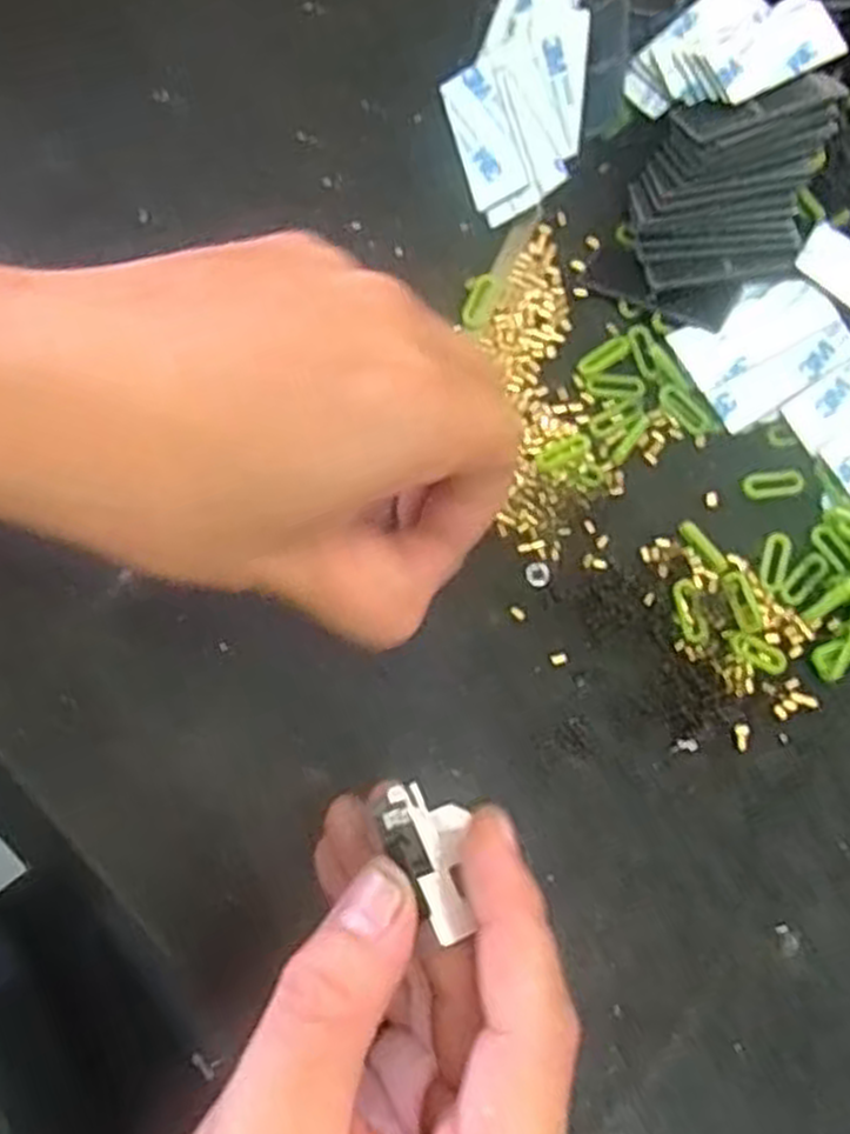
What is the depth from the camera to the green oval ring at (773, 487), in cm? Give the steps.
Edge pixels: (741, 489), (806, 482)
Actual size parallel to the image plane ≈ 2.1 cm
Size in pixels = √((806 − 741)² + (489 − 482)²) = 65 px
Focal length ≈ 920 px
Depth = focal length × actual size / size in pixels = 920 × 2.1 / 65 = 29.7 cm
